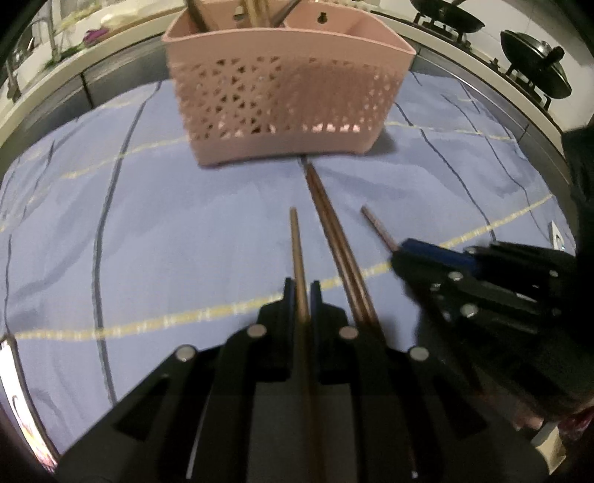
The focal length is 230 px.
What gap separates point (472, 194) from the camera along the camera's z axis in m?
0.190

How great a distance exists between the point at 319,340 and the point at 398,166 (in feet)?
0.563

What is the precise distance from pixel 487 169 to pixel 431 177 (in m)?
0.135

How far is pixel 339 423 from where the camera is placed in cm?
9.0

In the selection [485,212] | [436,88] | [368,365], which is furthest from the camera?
[436,88]

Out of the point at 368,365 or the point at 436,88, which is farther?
the point at 436,88

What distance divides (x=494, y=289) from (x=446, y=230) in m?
0.097

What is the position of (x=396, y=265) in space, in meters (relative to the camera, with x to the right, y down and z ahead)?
(0.061, 0.019, 0.137)

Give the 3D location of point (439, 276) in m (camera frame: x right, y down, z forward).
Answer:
(0.075, 0.022, 0.106)

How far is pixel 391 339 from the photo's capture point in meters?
0.121

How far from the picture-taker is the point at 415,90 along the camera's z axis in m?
0.310

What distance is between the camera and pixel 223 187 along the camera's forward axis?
0.154 meters

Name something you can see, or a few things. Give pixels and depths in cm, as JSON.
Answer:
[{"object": "pink utensil basket", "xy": [286, 93], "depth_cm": 12.3}, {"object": "blue striped cloth", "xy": [148, 230], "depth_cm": 12.9}, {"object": "brown chopstick", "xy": [297, 241], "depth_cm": 14.1}]

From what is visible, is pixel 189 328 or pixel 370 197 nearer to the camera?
pixel 189 328

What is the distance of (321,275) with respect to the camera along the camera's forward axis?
13.4 centimetres

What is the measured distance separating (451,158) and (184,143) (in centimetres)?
28.2

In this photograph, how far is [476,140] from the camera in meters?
0.254

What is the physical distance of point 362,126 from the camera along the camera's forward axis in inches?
6.40
